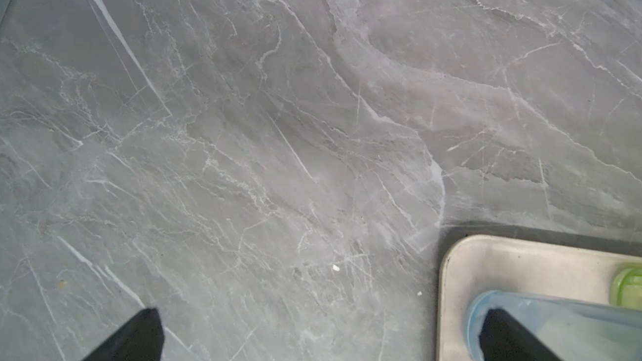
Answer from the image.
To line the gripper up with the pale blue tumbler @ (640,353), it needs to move 12.8 centimeters to the right.
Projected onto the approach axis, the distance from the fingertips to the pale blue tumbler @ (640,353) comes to 2.0 centimeters.
